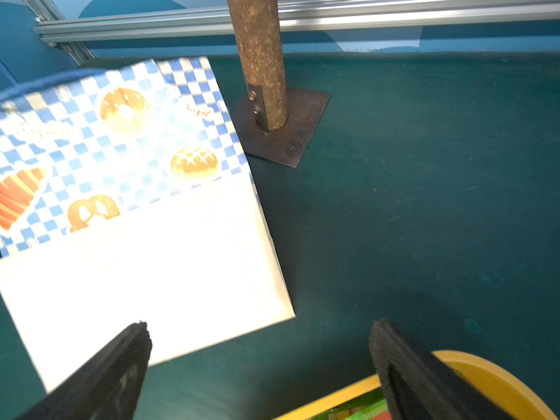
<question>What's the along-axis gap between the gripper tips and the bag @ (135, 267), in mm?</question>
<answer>112 mm.</answer>
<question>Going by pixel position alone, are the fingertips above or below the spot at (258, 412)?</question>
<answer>Above.</answer>
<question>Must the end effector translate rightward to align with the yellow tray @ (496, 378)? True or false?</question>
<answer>True.</answer>
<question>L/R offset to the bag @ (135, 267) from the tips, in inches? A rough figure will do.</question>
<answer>4 in to the left.</answer>
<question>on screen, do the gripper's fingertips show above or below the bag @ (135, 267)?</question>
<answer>Below.</answer>
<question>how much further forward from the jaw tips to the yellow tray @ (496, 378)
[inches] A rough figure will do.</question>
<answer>1 in.</answer>
